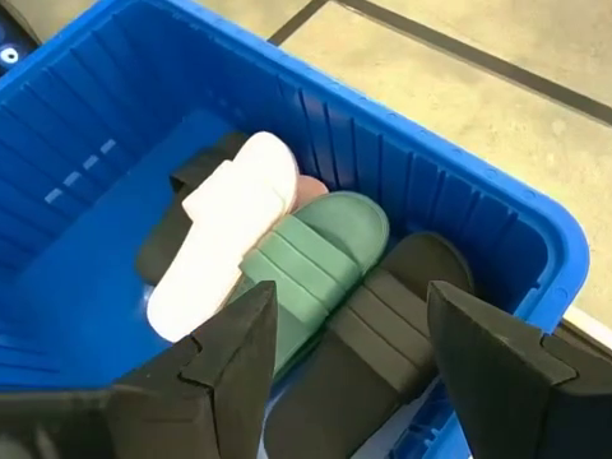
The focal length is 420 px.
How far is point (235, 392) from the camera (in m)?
0.064
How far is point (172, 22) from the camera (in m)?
0.481
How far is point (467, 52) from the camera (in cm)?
173.8
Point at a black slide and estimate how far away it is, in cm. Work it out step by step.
Location: (369, 370)
Edge pixels: (328, 326), (418, 395)
Size in the image = sqrt((418 - 328)^2 + (395 - 326)^2) = 113 px
Real size: about 9.5 cm
Depth = focal length * real size / size in the image = 420 * 9.5 / 113 = 35.3 cm
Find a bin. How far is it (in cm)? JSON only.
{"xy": [46, 165], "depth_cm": 51.6}
